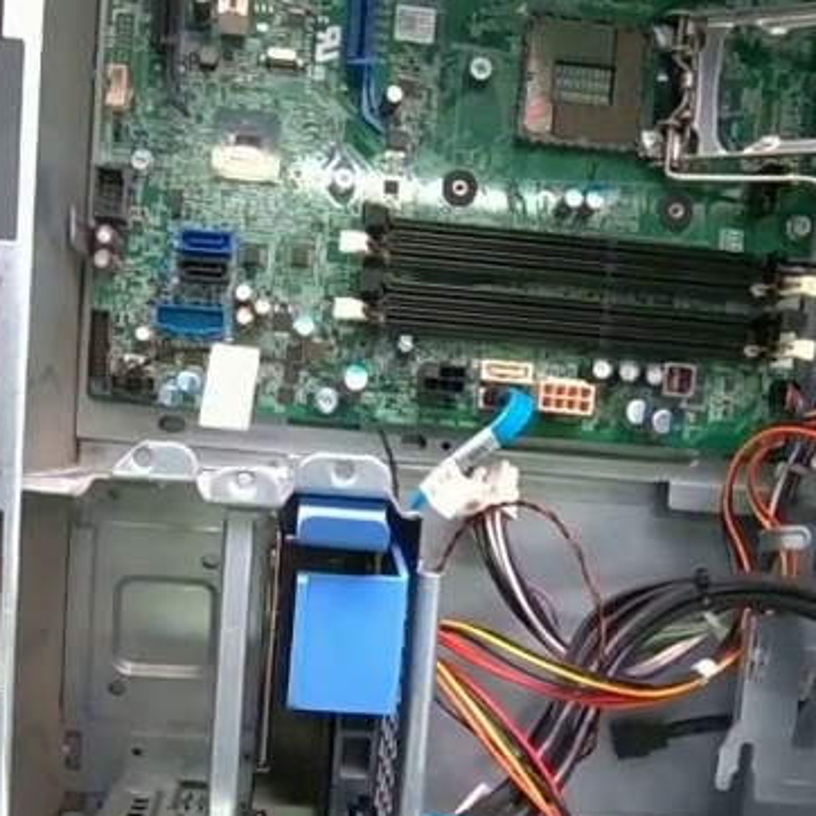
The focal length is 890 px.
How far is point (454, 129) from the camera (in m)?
0.293
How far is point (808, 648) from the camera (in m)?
0.274
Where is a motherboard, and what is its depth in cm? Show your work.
Location: (397, 188)
Edges: (91, 185), (814, 218)
Span in pixels = √((814 − 91)² + (218 − 185)²) = 724 px
Real span ≈ 24.2 cm
Depth = focal length × real span / span in pixels = 890 × 24.2 / 724 = 29.7 cm
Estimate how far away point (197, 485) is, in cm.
16.2
